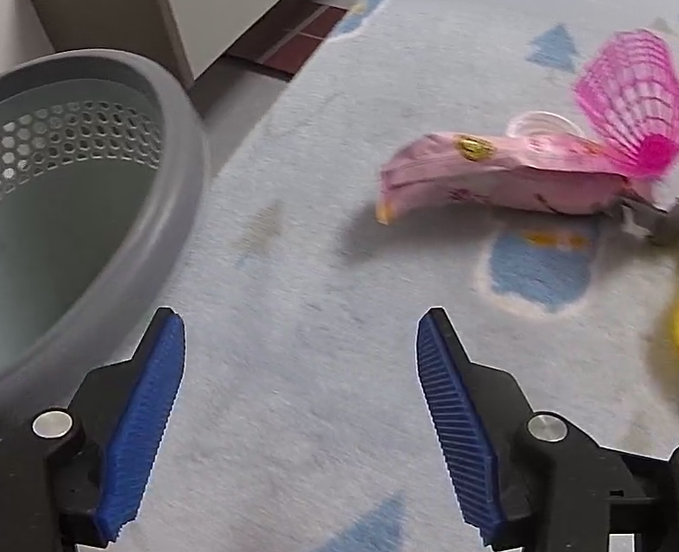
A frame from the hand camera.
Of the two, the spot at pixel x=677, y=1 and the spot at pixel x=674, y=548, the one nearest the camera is the spot at pixel x=674, y=548.
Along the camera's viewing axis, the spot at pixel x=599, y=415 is 18 centimetres out.
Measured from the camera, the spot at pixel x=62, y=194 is 38 centimetres away.
